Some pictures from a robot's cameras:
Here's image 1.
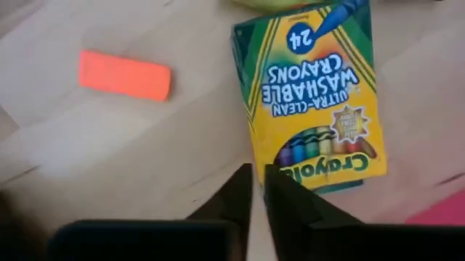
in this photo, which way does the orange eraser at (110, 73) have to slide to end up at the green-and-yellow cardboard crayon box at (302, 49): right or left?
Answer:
Right
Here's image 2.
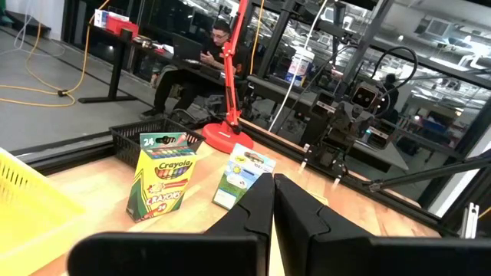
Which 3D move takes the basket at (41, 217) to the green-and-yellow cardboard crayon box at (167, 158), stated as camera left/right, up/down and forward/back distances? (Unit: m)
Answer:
Right 0.119 m / up 0.059 m / forward 0.048 m
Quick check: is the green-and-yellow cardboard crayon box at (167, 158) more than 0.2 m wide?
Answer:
Nope
